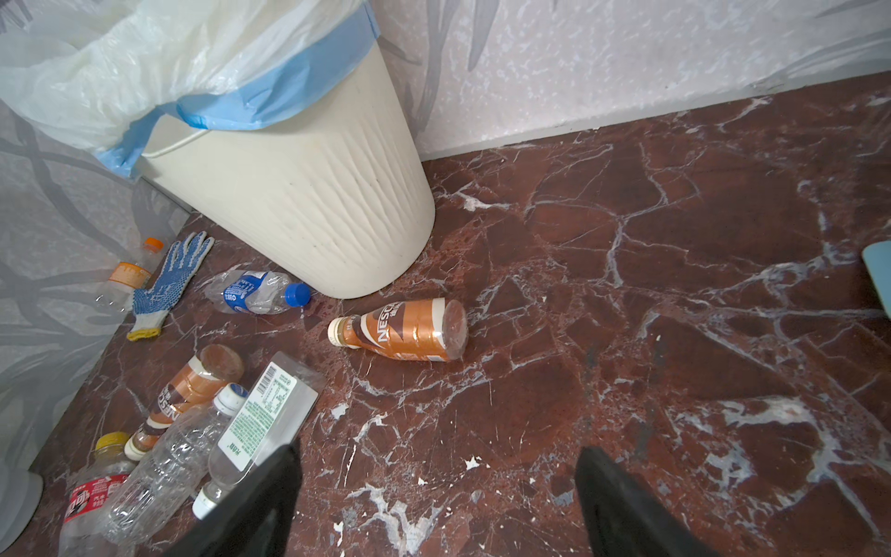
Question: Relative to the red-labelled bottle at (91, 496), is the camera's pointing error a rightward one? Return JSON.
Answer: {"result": "yes"}

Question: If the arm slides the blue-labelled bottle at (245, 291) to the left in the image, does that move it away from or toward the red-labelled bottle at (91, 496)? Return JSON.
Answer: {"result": "toward"}

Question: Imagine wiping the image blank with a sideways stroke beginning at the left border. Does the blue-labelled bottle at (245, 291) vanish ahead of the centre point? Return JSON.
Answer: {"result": "yes"}

